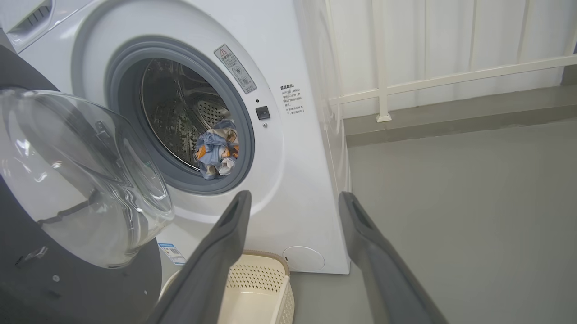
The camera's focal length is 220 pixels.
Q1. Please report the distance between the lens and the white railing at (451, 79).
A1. 98.9 cm

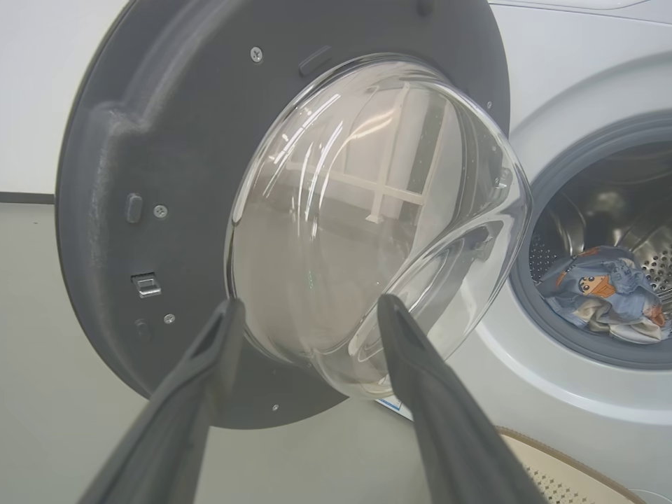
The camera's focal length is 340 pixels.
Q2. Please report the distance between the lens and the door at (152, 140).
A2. 17.2 cm

